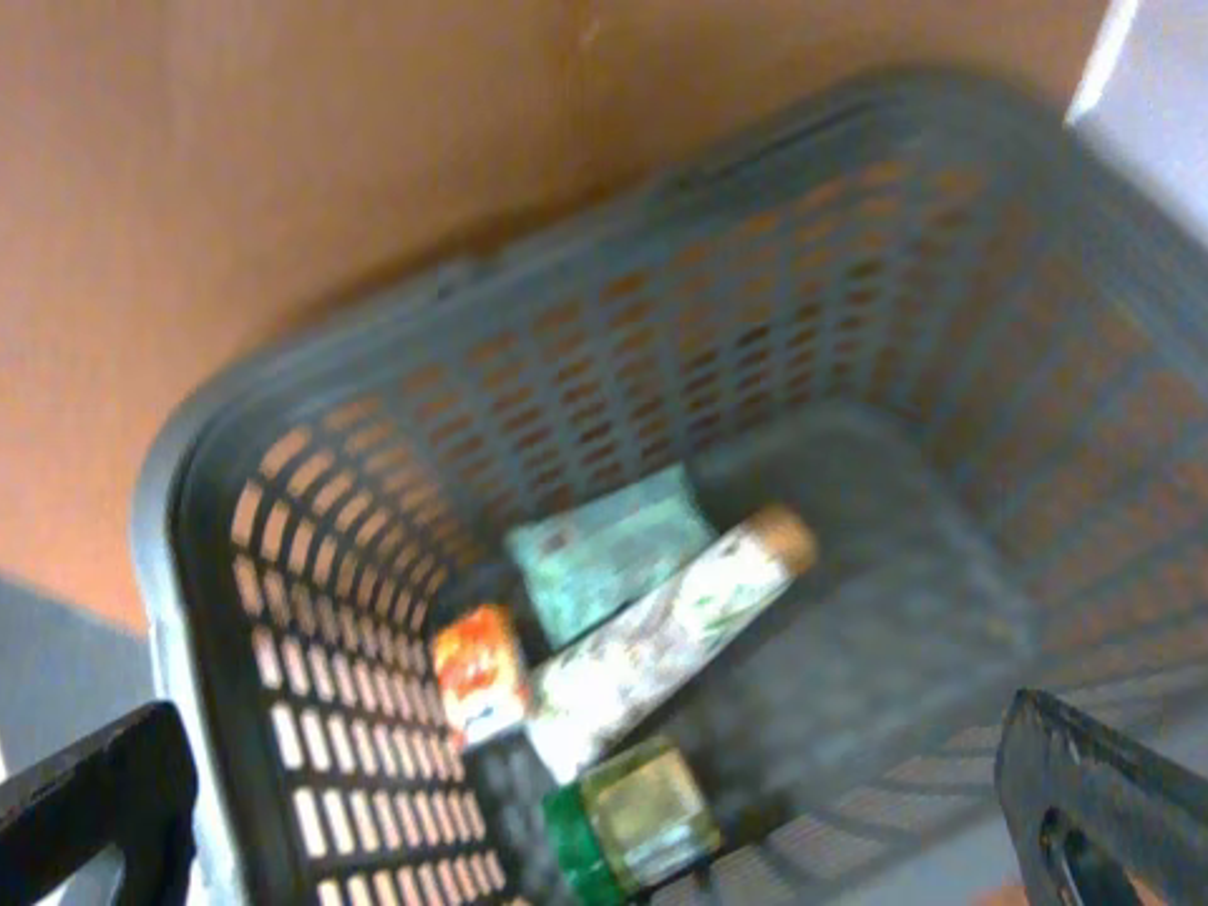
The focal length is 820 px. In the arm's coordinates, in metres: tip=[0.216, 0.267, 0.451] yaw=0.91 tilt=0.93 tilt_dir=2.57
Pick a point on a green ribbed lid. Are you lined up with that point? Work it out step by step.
Green ribbed lid: pixel (567, 829)
Going straight down, the gripper lands at: (686, 842)
Error right in the image: about -0.066 m
Error up in the image: about 0.007 m
Image right, in the arm's axes = (cos(yaw), sin(yaw)) = (cos(0.91), sin(0.91)) = (0.614, 0.790)
Image up, in the arm's axes = (-sin(yaw), cos(yaw)) = (-0.790, 0.614)
Move = error right * image right + error up * image up = -0.066 * (0.614, 0.790) + 0.007 * (-0.790, 0.614) = (-0.046, -0.048) m
Target = tip + move = (0.216, 0.267) + (-0.046, -0.048) = (0.170, 0.219) m
Length of the move = sqrt((-0.046)^2 + (-0.048)^2) = 0.066 m
Lined up (within 0.02 m)? 0.066 >= 0.02, so no
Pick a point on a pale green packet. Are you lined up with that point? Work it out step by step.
Pale green packet: pixel (602, 552)
Going straight down, the gripper lands at: (686, 842)
Error right in the image: about -0.048 m
Error up in the image: about 0.172 m
Image right, in the arm's axes = (cos(yaw), sin(yaw)) = (cos(0.91), sin(0.91)) = (0.614, 0.790)
Image up, in the arm's axes = (-sin(yaw), cos(yaw)) = (-0.790, 0.614)
Move = error right * image right + error up * image up = -0.048 * (0.614, 0.790) + 0.172 * (-0.790, 0.614) = (-0.165, 0.068) m
Target = tip + move = (0.216, 0.267) + (-0.165, 0.068) = (0.051, 0.335) m
Length of the move = sqrt((-0.165)^2 + 0.068^2) = 0.178 m
Lined up (within 0.02 m)? 0.178 >= 0.02, so no
